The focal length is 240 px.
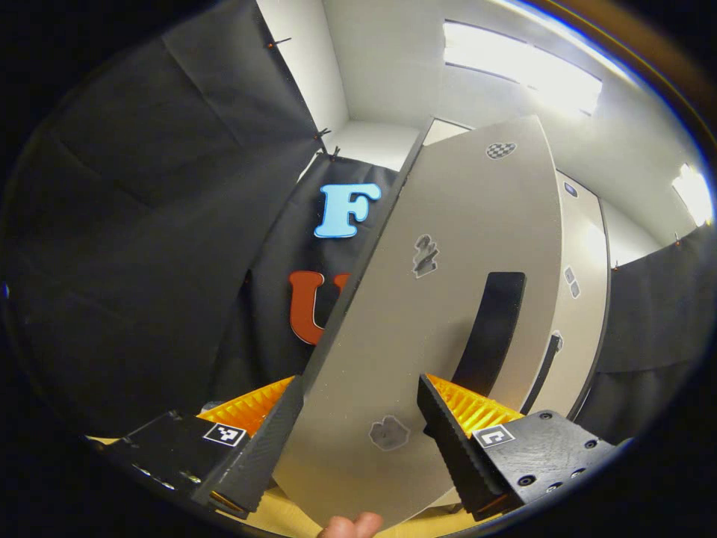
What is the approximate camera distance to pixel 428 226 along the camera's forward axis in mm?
292

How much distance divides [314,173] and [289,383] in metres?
1.29

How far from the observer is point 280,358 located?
2.866 ft

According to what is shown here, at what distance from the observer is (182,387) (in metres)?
0.58

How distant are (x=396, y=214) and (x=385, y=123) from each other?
249.2cm

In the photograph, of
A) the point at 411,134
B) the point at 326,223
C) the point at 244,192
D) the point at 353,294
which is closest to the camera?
the point at 353,294

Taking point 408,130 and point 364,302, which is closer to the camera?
point 364,302

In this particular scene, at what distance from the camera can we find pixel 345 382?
26.5cm

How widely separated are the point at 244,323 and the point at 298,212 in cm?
61.0

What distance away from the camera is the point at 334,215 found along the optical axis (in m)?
1.06

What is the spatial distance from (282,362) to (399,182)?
850 millimetres

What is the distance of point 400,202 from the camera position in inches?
14.47

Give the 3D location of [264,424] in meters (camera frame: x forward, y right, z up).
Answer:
(0.078, -0.042, -0.076)

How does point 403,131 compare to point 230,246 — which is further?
point 403,131

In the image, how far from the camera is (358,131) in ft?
7.15

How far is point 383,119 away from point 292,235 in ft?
6.77

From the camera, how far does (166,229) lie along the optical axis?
0.50 metres

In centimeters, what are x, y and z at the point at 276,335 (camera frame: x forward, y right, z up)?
(89.4, -32.8, -29.6)

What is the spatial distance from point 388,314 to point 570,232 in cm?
41.8

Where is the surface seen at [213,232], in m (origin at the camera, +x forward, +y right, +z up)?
(0.685, -0.480, 0.139)

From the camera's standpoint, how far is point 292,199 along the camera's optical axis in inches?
43.67

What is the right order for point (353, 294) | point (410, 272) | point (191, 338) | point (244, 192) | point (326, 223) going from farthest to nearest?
point (326, 223)
point (244, 192)
point (191, 338)
point (353, 294)
point (410, 272)

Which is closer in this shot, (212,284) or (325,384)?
(325,384)
